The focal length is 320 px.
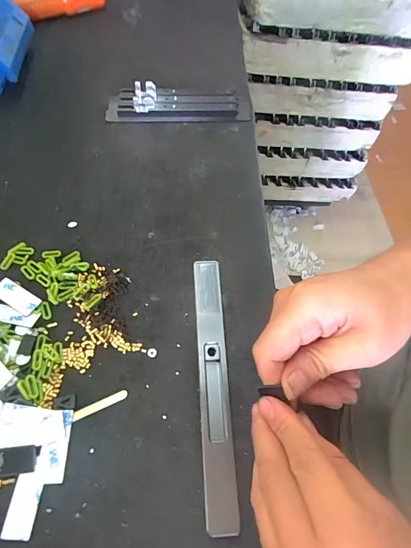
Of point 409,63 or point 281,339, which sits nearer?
point 281,339

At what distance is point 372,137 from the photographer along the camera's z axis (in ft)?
3.36

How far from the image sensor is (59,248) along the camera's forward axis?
0.35 m

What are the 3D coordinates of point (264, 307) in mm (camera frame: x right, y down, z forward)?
(59, 34, 327)

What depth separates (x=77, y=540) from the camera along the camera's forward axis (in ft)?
0.76

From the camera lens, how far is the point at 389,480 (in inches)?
11.16

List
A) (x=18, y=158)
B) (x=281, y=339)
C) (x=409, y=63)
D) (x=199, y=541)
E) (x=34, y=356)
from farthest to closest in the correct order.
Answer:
(x=409, y=63) > (x=18, y=158) > (x=34, y=356) > (x=199, y=541) > (x=281, y=339)

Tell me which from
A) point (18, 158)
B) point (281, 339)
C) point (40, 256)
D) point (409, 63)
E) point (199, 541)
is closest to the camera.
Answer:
point (281, 339)

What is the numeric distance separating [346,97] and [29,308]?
98.1 cm

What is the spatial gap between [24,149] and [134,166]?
0.15m

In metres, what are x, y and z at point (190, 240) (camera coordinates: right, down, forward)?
(-0.017, -0.038, 0.367)

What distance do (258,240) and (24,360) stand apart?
0.867 feet

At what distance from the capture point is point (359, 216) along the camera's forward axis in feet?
4.30

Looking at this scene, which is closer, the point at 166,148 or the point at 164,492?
the point at 164,492

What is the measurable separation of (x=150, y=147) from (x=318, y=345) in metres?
0.34

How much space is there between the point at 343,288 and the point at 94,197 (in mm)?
304

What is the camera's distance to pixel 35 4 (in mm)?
577

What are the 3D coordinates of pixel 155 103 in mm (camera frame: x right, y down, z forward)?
(-71, -241, 458)

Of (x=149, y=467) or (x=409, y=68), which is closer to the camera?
(x=149, y=467)

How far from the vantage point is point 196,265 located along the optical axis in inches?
12.23

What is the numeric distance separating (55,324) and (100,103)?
34.0 centimetres

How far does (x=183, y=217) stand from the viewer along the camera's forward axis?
0.38 meters

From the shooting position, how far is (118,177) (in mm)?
408
